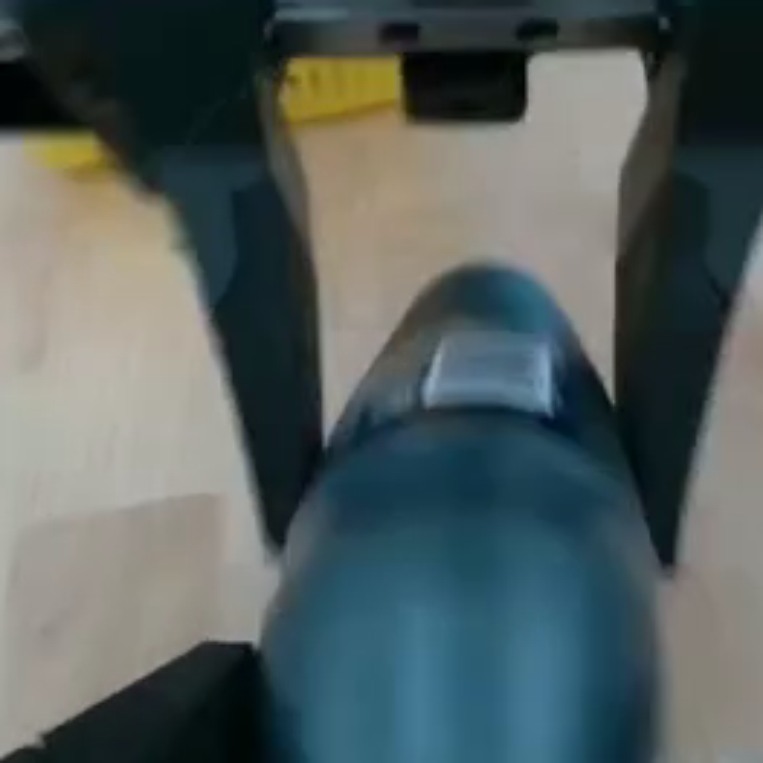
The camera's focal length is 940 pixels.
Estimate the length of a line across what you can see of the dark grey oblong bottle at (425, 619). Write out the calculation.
Actual size ≈ 4.1 cm
Endpoints: (268, 617), (654, 624)
Size in pixels = sqrt((654 - 268)^2 + (624 - 617)^2) = 386 px
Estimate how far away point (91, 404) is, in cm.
24.7
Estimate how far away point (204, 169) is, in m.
0.112
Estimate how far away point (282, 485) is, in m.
0.135
